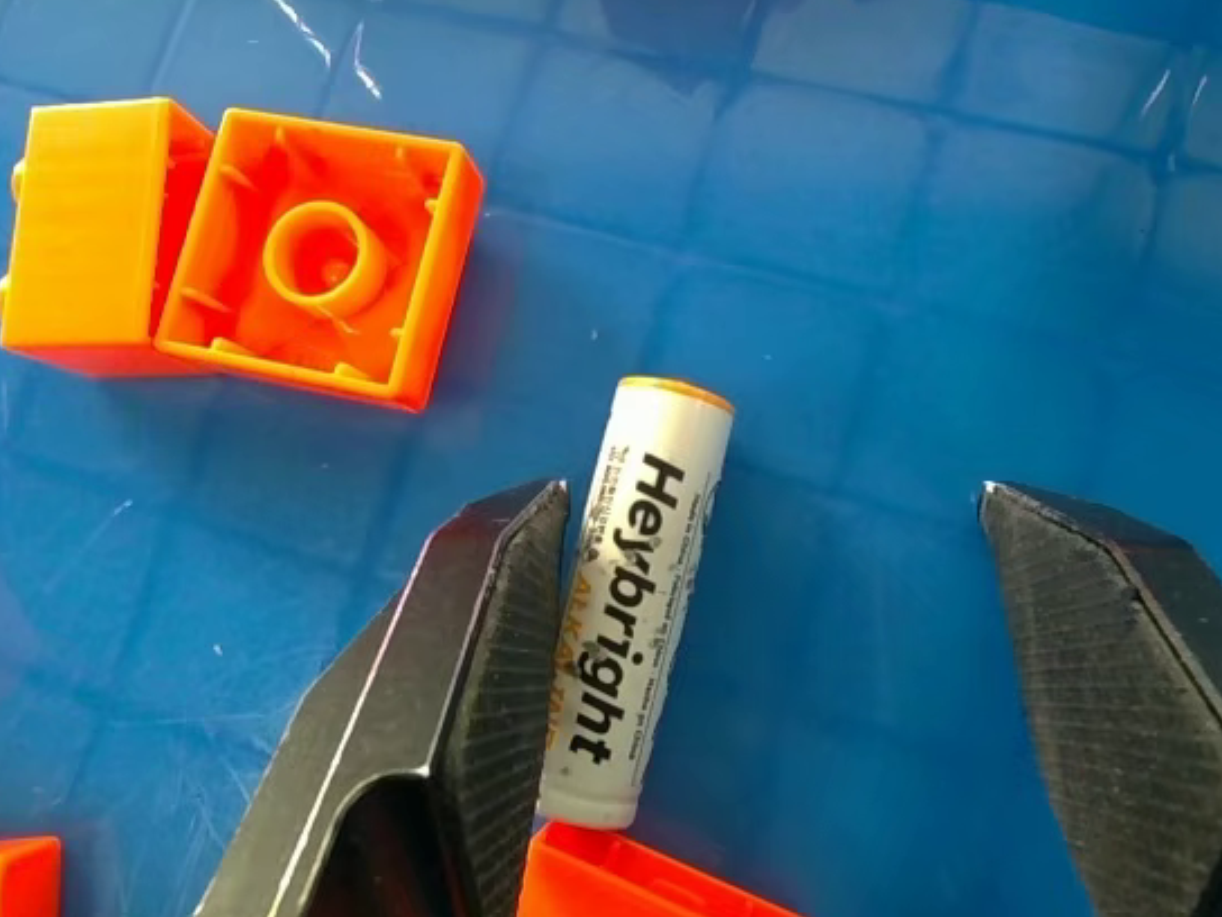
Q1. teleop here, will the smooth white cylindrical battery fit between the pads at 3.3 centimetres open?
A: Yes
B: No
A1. A: Yes

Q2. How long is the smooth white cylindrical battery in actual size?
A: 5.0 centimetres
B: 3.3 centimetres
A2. A: 5.0 centimetres

